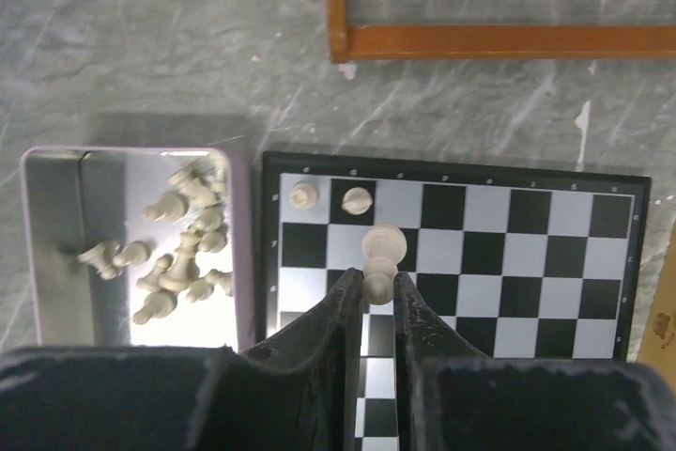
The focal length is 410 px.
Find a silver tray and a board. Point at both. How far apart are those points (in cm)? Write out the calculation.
Silver tray: at (89, 185), depth: about 27.4 cm
Board: at (526, 235), depth: about 29.4 cm
Gap in the image plane: about 30.5 cm
Depth gap = 29.4 - 27.4 = 2.0 cm
Straight-line distance = sqrt(gap in the image plane^2 + depth gap^2) = sqrt(30.5^2 + 2.0^2) = 30.6 cm
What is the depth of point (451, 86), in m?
0.291
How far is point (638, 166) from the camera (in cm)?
31.3
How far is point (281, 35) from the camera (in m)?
0.276
